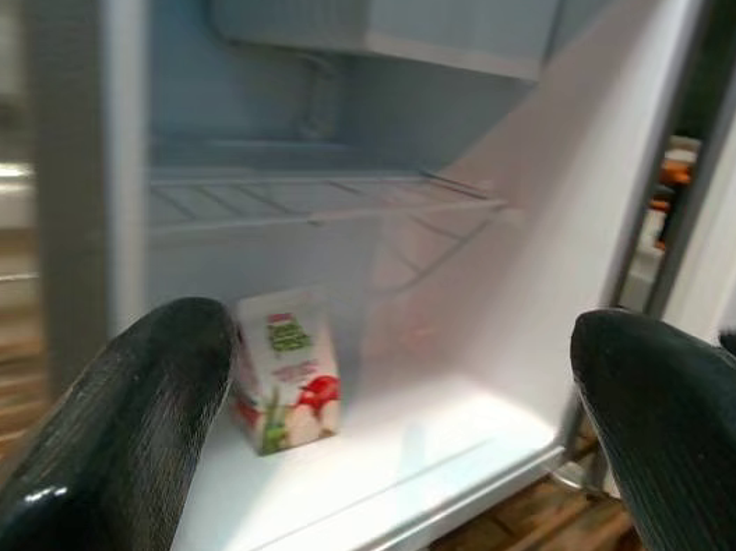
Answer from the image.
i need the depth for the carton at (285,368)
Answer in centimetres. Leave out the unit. 39.6
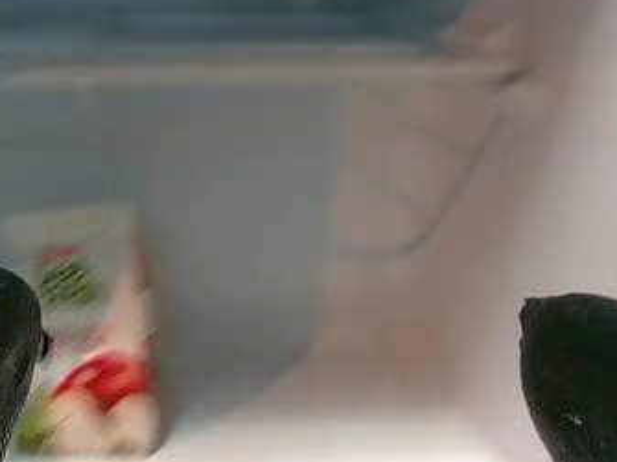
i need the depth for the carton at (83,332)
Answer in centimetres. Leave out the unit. 32.0
